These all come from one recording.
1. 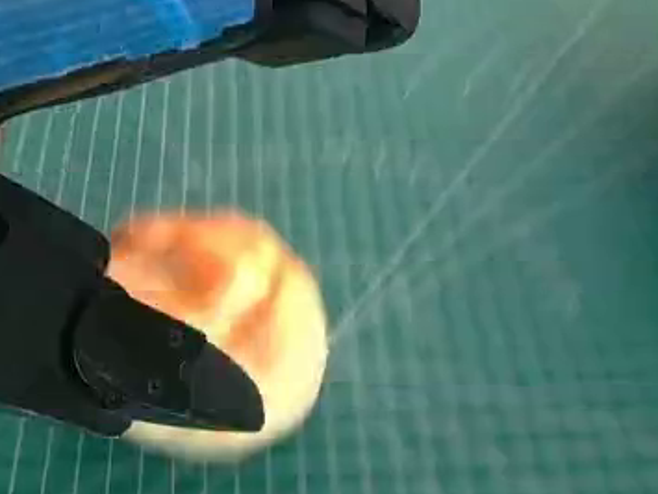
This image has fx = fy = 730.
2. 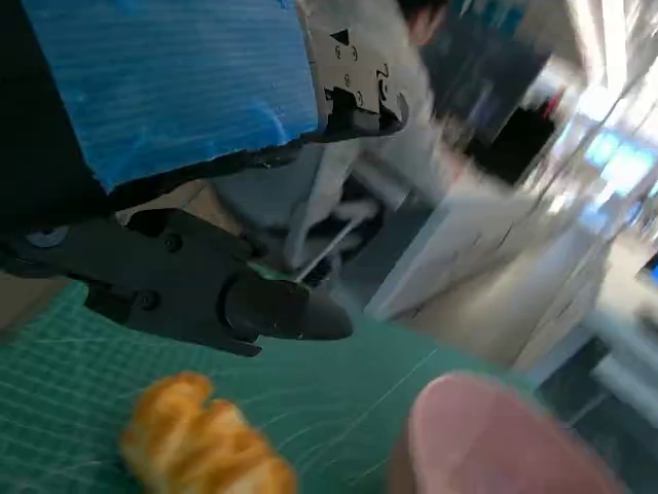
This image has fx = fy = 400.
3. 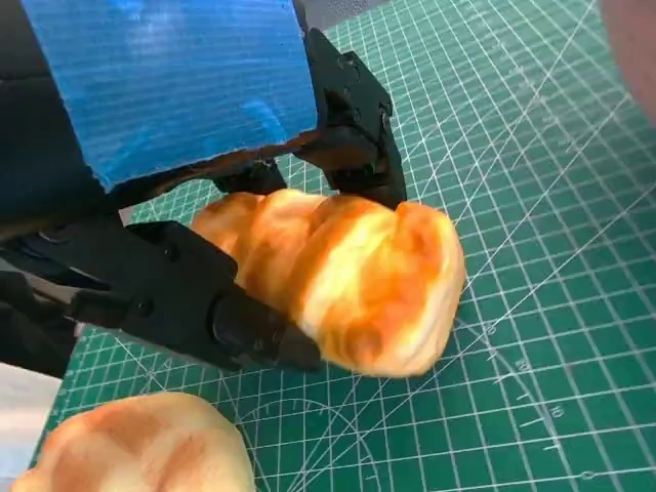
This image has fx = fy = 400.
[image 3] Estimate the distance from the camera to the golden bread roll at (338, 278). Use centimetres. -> 12.4
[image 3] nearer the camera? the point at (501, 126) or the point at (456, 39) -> point at (501, 126)
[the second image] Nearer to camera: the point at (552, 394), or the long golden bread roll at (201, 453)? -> long golden bread roll at (201, 453)
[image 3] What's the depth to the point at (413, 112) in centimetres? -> 23.6
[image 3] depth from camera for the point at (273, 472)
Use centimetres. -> 14.1
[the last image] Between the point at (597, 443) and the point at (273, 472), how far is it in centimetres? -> 10.2
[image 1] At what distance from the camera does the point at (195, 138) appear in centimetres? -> 30.3
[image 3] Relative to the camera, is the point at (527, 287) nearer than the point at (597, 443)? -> Nope.
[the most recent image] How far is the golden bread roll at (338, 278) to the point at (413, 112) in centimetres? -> 15.1
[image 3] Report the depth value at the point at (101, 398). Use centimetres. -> 19.4
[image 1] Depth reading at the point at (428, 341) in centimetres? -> 25.4
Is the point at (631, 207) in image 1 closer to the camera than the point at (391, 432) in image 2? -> Yep.
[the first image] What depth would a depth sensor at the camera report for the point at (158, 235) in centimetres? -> 20.7
